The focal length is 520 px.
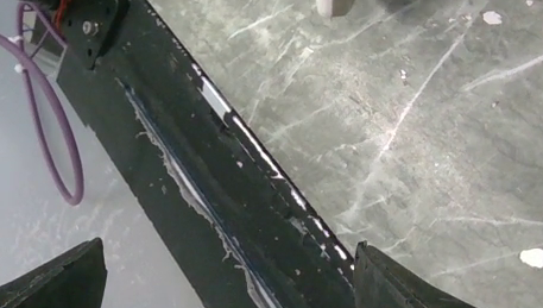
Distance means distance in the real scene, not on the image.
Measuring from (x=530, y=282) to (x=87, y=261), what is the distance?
0.192m

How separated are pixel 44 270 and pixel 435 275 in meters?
0.198

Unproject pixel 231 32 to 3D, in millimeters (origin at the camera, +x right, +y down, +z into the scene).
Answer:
(-26, -77, 335)

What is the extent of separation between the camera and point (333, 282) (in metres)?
0.293

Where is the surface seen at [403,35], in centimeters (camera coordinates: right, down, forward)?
(6.5, -5.8, 26.2)

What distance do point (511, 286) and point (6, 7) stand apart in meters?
0.526

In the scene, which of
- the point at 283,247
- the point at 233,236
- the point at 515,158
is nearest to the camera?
the point at 515,158

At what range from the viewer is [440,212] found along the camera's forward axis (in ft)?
0.831

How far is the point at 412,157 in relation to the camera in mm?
261

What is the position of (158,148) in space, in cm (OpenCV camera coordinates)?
(-8.4, -0.4, 37.8)

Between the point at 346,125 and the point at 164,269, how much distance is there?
188mm

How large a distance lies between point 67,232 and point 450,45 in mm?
382

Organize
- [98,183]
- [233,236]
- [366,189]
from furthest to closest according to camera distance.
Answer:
1. [98,183]
2. [233,236]
3. [366,189]

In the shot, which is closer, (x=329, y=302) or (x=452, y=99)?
(x=452, y=99)

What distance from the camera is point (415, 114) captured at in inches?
10.20

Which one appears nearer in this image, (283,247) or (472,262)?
(472,262)

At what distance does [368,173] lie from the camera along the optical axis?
27.7 cm

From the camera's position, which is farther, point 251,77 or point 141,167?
point 141,167

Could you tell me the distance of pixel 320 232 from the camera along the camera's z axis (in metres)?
0.298

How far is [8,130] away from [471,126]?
1.583 feet

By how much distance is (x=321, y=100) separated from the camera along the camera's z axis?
29.4 centimetres

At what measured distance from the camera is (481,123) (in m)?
0.240

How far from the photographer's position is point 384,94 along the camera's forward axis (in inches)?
10.61
